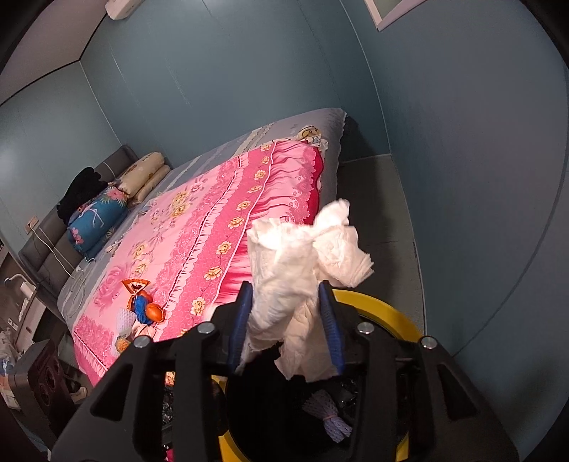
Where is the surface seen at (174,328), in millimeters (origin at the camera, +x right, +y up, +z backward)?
(-256, -222, -416)

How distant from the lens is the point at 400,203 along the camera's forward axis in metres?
1.06

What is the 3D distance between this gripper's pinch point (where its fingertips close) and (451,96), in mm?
336

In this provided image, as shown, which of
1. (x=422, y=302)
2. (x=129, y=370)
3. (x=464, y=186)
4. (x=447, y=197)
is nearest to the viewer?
(x=129, y=370)

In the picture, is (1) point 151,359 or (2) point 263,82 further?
(2) point 263,82

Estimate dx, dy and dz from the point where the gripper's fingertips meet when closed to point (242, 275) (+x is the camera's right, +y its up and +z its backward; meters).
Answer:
(-0.095, -0.059, -0.323)

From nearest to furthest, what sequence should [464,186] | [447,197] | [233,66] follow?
[464,186] → [447,197] → [233,66]

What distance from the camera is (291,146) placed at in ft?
2.58

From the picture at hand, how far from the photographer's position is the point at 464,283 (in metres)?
0.28

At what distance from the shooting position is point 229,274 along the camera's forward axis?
0.47 meters

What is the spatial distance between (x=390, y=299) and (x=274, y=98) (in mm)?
1478

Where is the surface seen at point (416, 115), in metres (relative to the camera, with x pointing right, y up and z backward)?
(0.344, 0.304, -0.439)

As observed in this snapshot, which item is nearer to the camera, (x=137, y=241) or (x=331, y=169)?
(x=331, y=169)

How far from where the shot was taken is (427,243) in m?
0.61

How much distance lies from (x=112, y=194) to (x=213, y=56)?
137.4 centimetres

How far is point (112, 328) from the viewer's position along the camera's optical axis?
507 millimetres

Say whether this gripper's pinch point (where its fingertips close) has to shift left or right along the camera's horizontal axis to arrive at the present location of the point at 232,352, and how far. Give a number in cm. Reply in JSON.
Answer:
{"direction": "left", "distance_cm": 2.1}

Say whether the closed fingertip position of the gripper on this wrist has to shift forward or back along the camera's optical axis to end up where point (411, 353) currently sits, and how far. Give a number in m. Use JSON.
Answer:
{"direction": "back", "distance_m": 0.067}

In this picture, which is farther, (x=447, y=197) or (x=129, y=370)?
(x=447, y=197)

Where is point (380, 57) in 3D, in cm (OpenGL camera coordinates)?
(37.7, 69.5, -60.6)

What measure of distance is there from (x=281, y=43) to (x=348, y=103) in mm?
639

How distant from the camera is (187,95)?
1.48 meters

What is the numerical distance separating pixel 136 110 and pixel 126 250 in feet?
5.61

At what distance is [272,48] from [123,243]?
155.7 cm

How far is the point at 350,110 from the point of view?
132.3 cm

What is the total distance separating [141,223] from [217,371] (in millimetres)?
1339

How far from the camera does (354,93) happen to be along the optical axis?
122.1 centimetres
